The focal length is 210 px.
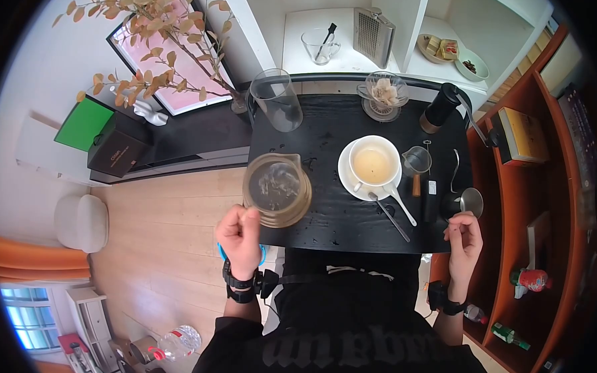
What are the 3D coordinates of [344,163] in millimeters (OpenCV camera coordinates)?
(101, -51, 439)

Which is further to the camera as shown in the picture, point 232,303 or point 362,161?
point 362,161

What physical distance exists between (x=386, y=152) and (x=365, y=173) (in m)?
0.070

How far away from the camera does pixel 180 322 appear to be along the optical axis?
3.768 ft

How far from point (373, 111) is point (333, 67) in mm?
176

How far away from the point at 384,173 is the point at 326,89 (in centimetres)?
64.1

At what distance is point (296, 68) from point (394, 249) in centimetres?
54.5

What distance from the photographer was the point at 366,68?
47.6 centimetres

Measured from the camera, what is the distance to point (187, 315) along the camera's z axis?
1158 millimetres

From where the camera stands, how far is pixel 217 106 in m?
0.975

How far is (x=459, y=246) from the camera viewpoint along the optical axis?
244mm

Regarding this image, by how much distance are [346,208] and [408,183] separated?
0.167 meters

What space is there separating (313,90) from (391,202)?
2.272 feet

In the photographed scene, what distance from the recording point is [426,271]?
0.948 metres

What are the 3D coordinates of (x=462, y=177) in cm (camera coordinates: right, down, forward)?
(40.9, -2.7, 38.8)

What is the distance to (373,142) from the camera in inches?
14.63

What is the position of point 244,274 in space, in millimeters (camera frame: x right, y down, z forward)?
(-82, 131, 281)

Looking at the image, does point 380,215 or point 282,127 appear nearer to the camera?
point 380,215

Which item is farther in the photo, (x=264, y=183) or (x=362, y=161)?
(x=362, y=161)

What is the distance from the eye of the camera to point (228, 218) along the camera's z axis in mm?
257

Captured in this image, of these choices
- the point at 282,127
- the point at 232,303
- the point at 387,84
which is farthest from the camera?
the point at 282,127

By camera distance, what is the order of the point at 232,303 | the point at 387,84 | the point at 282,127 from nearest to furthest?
1. the point at 232,303
2. the point at 387,84
3. the point at 282,127

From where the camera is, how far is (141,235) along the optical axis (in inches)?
50.93
